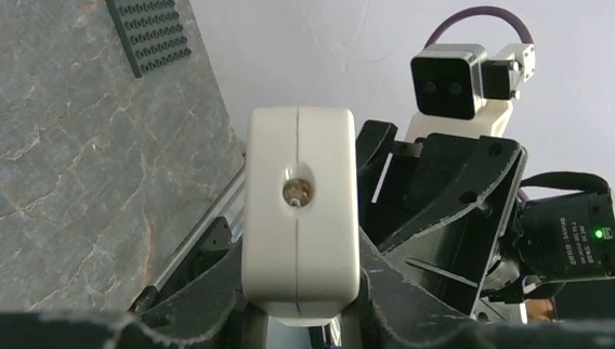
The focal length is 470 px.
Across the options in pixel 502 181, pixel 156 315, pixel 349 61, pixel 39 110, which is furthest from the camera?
pixel 349 61

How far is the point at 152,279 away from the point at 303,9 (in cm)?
45.1

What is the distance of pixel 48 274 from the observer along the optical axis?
1.220 ft

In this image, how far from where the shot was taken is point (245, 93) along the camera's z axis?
2.564 ft

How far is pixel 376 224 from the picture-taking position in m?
0.269

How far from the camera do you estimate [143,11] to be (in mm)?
542

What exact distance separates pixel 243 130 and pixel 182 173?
0.728ft

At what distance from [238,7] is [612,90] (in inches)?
22.76

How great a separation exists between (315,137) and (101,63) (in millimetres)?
451

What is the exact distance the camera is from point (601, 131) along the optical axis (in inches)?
27.88

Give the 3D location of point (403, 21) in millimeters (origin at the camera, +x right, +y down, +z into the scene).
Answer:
(143, -229, 691)

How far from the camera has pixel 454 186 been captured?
236mm

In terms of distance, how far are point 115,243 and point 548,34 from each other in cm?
63.3

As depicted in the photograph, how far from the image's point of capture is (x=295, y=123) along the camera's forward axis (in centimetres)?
8.9

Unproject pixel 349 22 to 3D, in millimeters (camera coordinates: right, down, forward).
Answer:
(64, -232, 706)

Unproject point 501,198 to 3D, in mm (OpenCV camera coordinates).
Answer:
(100, 12, 239)

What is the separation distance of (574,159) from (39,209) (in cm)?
73.8

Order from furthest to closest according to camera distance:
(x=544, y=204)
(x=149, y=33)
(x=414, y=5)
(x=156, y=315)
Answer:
(x=414, y=5)
(x=149, y=33)
(x=544, y=204)
(x=156, y=315)

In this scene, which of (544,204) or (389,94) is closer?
(544,204)

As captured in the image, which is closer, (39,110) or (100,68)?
(39,110)

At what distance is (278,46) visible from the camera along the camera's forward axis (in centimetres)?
74.2

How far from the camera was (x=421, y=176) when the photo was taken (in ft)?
0.904

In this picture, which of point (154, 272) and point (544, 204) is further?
point (154, 272)
